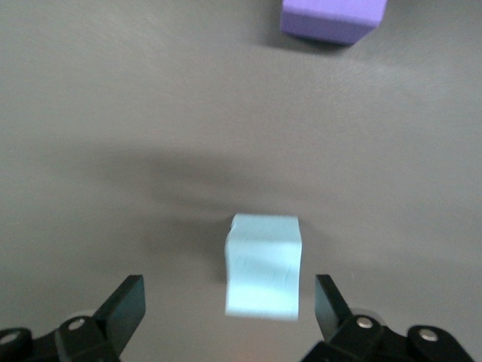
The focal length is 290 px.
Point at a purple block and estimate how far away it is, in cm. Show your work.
Location: (342, 22)
Edges: (281, 22), (380, 22)
Size in the image = 380 − 281 = 99 px
Physical size ≈ 6.7 cm
Distance from the camera = focal length × physical size ÷ size in the image = 290 × 6.7 ÷ 99 = 19.6 cm
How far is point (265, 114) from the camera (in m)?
0.25
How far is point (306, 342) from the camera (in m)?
0.30
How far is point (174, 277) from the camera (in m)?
0.29
